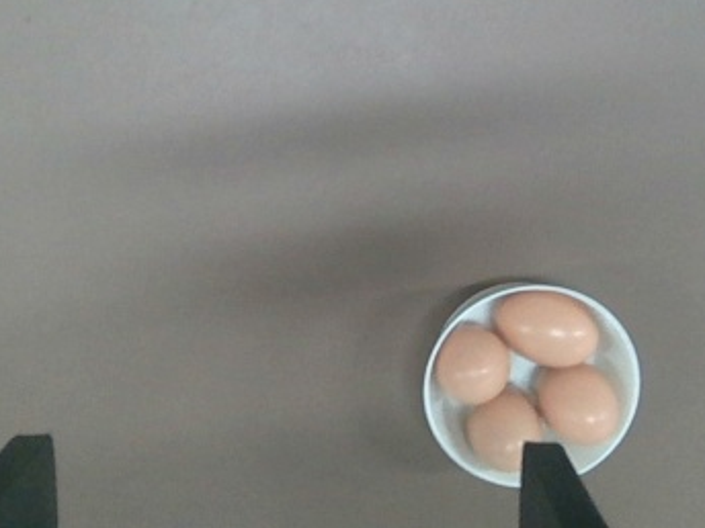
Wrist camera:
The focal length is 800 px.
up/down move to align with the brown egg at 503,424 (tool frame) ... Down by 113 mm.
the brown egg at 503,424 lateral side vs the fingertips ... Right.
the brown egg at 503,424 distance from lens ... 441 mm.
